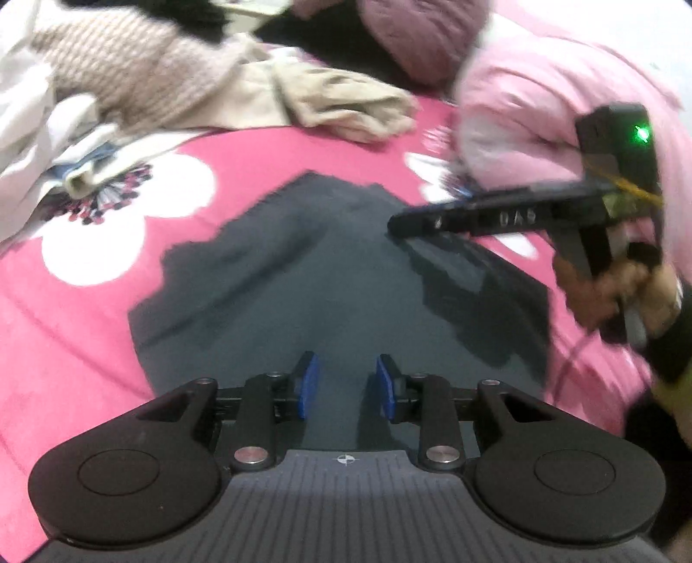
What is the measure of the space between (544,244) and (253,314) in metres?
0.44

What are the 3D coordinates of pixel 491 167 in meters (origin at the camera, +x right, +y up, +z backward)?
(0.206, 0.180, -0.409)

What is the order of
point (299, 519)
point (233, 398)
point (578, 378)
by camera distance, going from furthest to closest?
point (578, 378) > point (233, 398) > point (299, 519)

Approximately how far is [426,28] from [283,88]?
0.53 m

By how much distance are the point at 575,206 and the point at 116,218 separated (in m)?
0.30

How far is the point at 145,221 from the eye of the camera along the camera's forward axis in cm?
21.2

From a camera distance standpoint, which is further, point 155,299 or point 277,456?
point 155,299

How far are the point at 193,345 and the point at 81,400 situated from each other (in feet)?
0.26

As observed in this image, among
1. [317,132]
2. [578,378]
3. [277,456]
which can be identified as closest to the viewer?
[277,456]

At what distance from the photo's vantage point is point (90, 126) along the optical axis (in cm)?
20.2

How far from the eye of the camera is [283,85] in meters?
0.38

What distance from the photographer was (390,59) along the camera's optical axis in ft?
2.23

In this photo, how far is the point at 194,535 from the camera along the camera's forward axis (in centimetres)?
3.9

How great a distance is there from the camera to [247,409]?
0.271 feet

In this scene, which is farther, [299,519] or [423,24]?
[423,24]

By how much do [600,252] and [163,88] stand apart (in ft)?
1.38

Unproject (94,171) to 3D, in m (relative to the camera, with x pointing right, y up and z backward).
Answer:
(-0.223, 0.108, -0.209)

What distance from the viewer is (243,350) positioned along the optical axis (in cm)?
17.6

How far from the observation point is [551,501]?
0.04 meters

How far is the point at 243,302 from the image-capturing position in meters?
0.19

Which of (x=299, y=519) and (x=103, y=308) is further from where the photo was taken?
(x=103, y=308)

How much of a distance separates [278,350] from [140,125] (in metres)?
0.30

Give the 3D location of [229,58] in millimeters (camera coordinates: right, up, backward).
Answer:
(-137, 275, -292)
